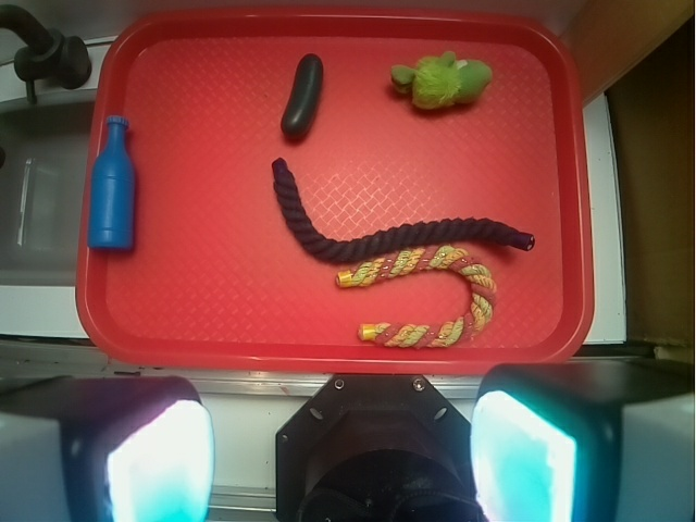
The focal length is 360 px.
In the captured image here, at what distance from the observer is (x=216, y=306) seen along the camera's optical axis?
289 mm

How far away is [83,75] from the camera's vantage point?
30.9cm

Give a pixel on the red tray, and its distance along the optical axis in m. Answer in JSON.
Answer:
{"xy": [325, 355], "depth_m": 0.275}

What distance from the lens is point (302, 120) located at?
0.940 feet

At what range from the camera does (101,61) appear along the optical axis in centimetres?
31.9

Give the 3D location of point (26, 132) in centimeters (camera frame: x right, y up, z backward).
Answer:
(-29.1, 12.8, -31.5)

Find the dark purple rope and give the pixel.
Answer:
(376, 236)

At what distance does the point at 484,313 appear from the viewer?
0.909 ft

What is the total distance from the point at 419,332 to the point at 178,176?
0.772 ft

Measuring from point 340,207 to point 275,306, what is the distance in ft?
0.316

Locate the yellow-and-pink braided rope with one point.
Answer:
(482,293)

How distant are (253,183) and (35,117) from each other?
231mm

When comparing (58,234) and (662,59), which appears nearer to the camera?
(662,59)

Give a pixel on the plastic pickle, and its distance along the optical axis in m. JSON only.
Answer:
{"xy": [301, 97], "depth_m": 0.286}

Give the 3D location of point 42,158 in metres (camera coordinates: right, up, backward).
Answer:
(-0.267, 0.100, -0.311)

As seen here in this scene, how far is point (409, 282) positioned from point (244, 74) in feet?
0.756

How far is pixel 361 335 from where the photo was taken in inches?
10.89

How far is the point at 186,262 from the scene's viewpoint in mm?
294

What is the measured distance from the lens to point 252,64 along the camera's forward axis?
31.1 cm

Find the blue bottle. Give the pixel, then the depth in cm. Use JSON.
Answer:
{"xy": [112, 184], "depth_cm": 27.3}
